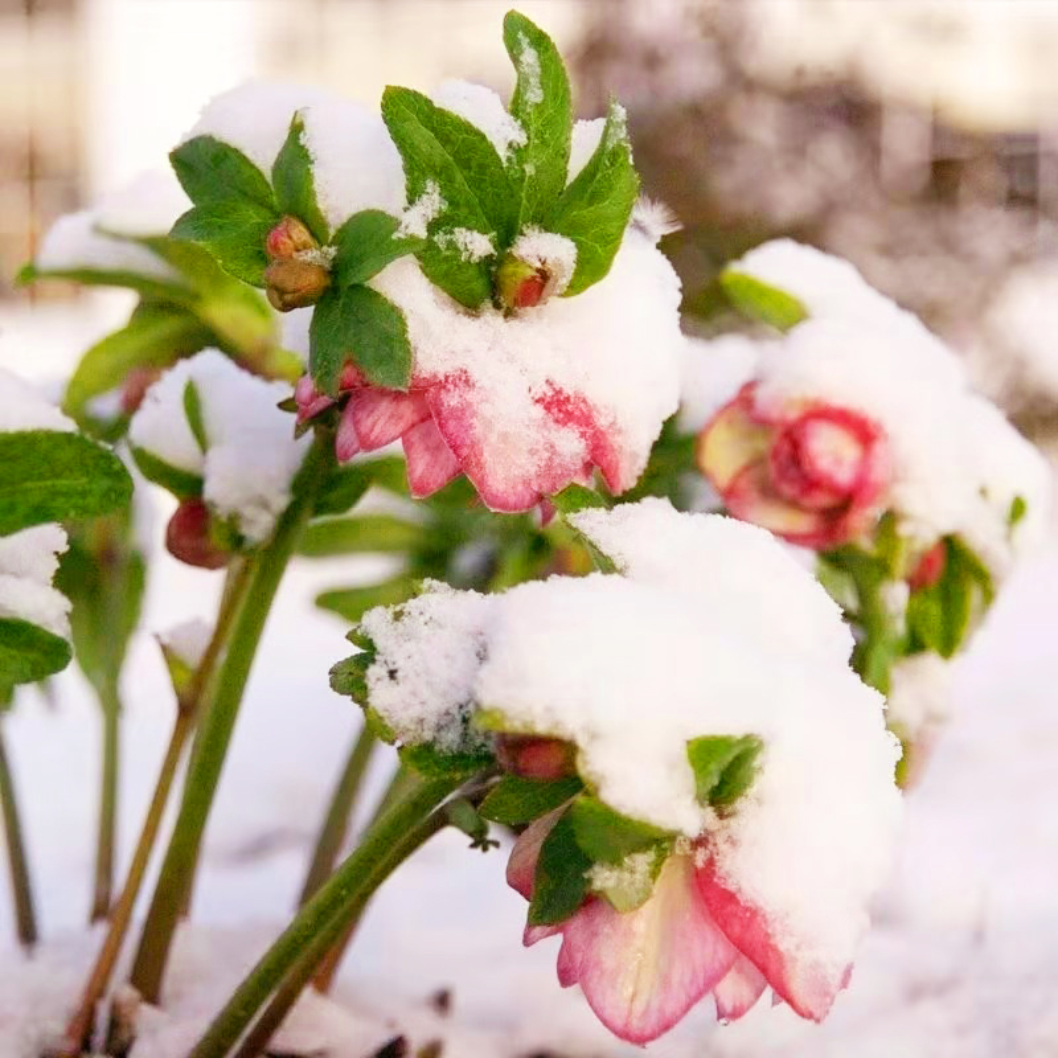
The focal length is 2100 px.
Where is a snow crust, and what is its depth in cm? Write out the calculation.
Position in the image: (673, 693)
Edge pixels: (435, 590), (899, 816)
Span in the image = √((899 - 435)² + (816 - 590)²) = 516 px
Real span ≈ 9.1 cm
Distance from the camera = focal length × real span / span in the image = 2100 × 9.1 / 516 = 37.0 cm
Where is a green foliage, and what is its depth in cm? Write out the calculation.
Position in the image: (598, 204)
Edge pixels: (577, 292), (622, 107)
Span in the image = √((622 - 577)² + (292 - 107)²) = 190 px
Real span ≈ 3.8 cm
Distance from the camera = focal length × real span / span in the image = 2100 × 3.8 / 190 = 42.0 cm
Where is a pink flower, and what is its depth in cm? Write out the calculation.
Position in the image: (676, 948)
Edge pixels: (507, 880), (840, 988)
Span in the image = √((840 - 507)² + (988 - 880)²) = 350 px
Real span ≈ 6.2 cm
Distance from the camera = focal length × real span / span in the image = 2100 × 6.2 / 350 = 37.2 cm
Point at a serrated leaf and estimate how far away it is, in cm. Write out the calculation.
Position in the image: (456, 185)
Edge pixels: (419, 93), (488, 299)
Span in the image = √((488 - 419)² + (299 - 93)²) = 217 px
Real span ≈ 4.3 cm
Distance from the camera = focal length × real span / span in the image = 2100 × 4.3 / 217 = 41.6 cm
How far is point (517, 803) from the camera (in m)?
0.38
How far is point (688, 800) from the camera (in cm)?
35.9
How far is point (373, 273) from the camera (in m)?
0.41
